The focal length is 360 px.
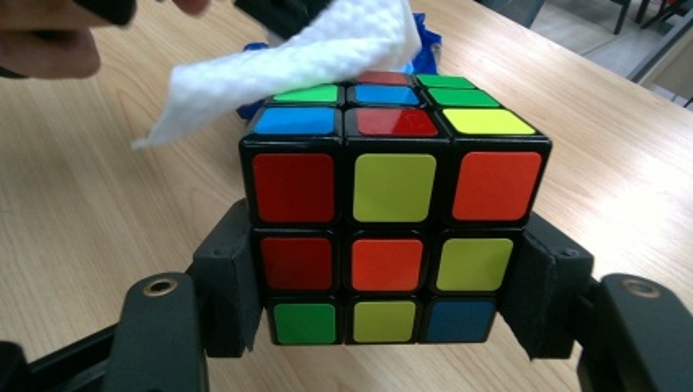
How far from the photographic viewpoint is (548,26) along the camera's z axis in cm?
240.0

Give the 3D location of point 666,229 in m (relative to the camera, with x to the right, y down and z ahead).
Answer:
(0.222, 0.023, 0.244)

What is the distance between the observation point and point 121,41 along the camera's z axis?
286mm

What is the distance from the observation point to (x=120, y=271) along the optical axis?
16.1 cm

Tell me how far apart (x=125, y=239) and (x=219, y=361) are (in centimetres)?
7.8

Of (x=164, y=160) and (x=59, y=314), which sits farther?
(x=164, y=160)

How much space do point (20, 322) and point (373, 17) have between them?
17.9cm

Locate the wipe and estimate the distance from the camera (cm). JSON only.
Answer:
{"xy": [286, 56], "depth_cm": 11.1}

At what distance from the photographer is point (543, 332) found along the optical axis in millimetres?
72

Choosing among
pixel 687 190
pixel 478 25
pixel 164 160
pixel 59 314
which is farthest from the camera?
pixel 478 25

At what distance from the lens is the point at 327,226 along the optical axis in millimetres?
75

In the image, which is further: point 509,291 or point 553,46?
point 553,46

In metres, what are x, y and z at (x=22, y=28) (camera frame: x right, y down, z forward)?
(-0.110, -0.057, 0.120)

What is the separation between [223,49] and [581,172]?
30.7 cm

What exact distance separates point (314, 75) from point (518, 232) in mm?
74

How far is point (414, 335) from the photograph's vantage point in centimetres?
8.9

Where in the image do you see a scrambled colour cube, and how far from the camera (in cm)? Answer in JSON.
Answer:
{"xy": [393, 213], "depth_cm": 7.3}

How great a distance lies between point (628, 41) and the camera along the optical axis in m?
2.490

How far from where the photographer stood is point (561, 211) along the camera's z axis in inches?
9.39
